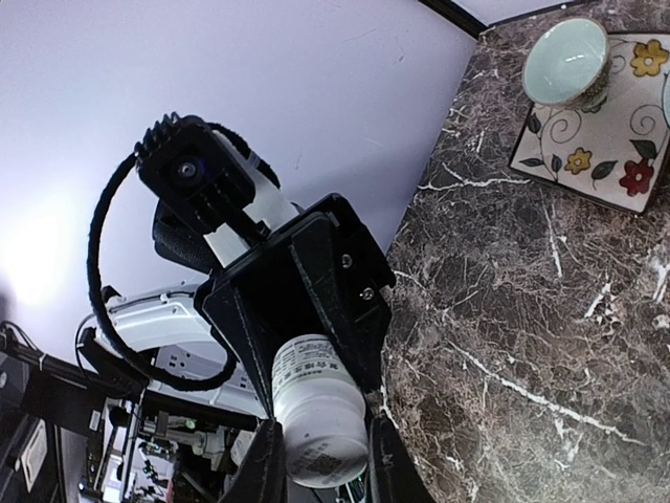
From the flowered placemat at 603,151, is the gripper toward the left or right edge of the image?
Left.
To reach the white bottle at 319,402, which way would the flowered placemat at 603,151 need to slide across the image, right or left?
Left.
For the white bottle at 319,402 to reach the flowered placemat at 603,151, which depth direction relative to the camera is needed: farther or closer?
Farther.
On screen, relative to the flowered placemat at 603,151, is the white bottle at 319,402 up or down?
Down.
